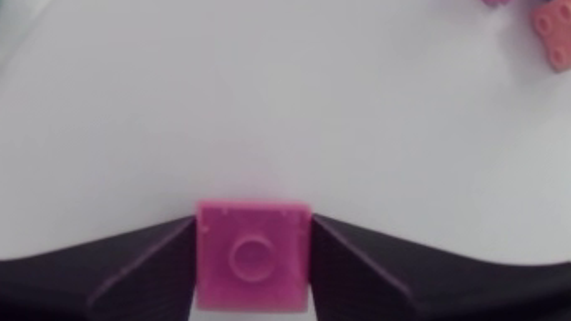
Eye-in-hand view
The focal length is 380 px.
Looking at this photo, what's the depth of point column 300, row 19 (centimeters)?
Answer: 12.7 cm
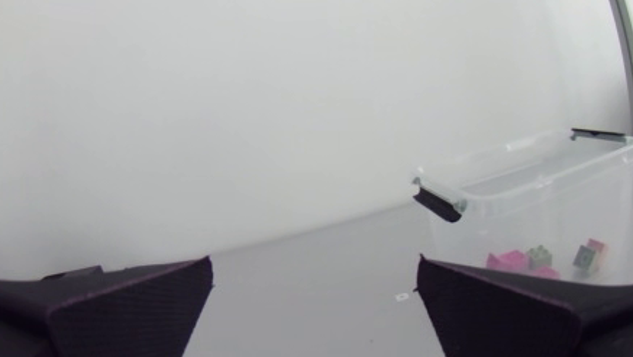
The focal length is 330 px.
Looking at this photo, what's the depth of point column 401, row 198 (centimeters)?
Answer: 82.9 cm
